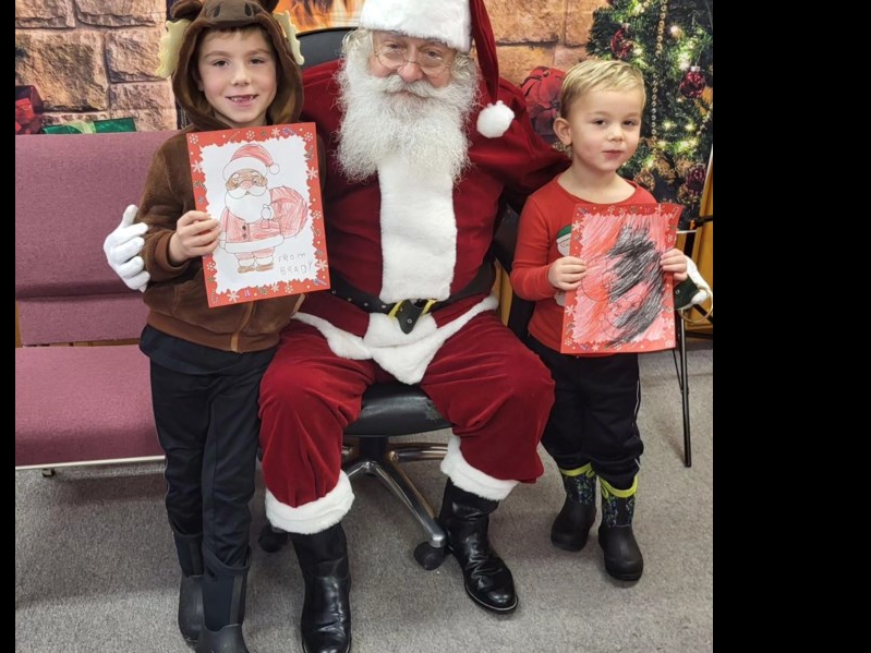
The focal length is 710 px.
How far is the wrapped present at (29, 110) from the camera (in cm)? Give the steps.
Edge pixels: (29, 85), (29, 134)
True size ≈ 16.1 cm
Size in the image = 134 − 85 = 49 px
Depth = focal length × true size / size in the image = 710 × 16.1 / 49 = 233.3 cm
